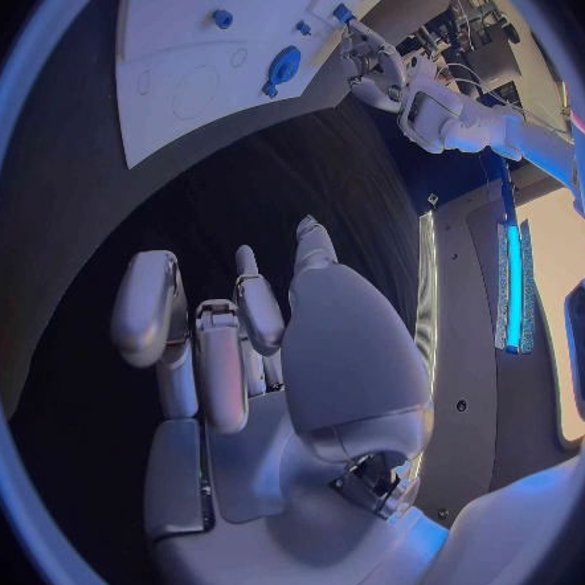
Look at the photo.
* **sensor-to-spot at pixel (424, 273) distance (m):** 1.86
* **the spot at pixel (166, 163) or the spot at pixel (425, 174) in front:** spot at pixel (166, 163)
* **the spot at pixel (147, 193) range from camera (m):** 0.20
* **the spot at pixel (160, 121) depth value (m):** 0.13
